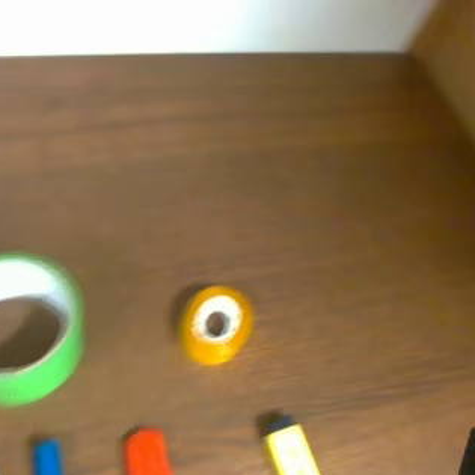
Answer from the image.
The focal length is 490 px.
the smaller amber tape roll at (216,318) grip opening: 6.2cm.
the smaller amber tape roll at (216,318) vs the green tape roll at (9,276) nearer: The green tape roll.
